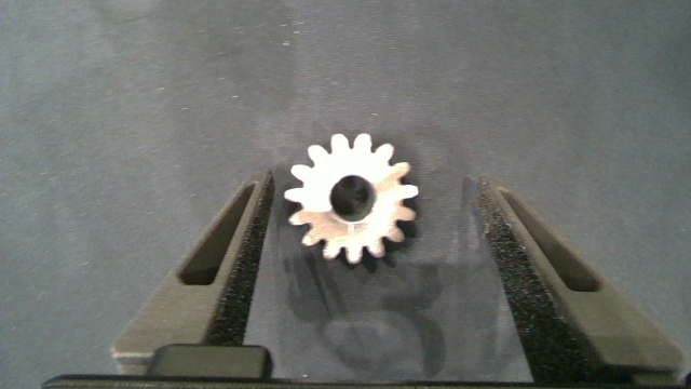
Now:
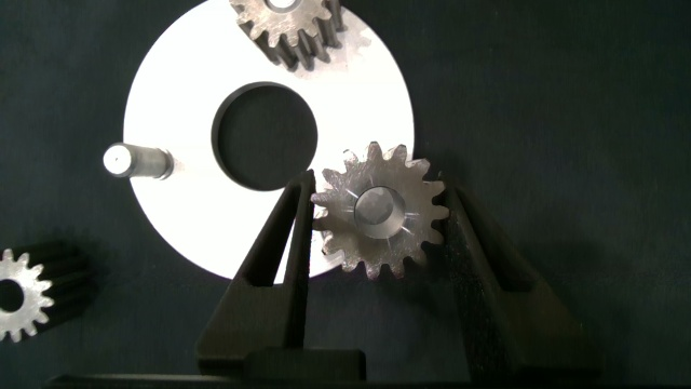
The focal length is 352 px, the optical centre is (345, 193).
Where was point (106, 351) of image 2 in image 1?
out of view
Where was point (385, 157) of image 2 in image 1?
moved
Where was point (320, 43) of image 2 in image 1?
out of view
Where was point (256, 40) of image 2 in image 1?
out of view
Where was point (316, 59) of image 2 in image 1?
out of view
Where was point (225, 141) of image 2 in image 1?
out of view
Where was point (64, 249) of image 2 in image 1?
out of view
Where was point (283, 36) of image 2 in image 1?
out of view
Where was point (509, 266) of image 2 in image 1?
on the gripper
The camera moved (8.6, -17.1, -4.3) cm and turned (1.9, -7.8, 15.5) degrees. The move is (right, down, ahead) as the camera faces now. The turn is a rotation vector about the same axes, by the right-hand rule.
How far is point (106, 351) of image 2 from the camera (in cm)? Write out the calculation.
Match in image 1: out of view, so can't triangulate
Depth ~ 17.8 cm
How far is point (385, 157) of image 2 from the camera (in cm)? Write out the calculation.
Match in image 1: it moved, so can't triangulate
Depth ~ 10.8 cm
